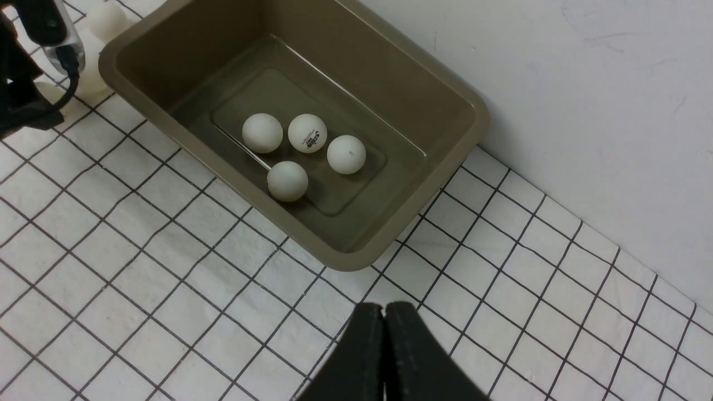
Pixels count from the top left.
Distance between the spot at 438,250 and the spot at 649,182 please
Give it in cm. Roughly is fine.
21
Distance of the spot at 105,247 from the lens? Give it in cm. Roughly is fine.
47
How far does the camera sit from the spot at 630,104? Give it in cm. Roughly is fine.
42
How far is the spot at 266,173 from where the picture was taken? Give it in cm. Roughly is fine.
52
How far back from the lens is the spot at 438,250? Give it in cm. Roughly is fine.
52
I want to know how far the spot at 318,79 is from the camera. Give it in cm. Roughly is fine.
58
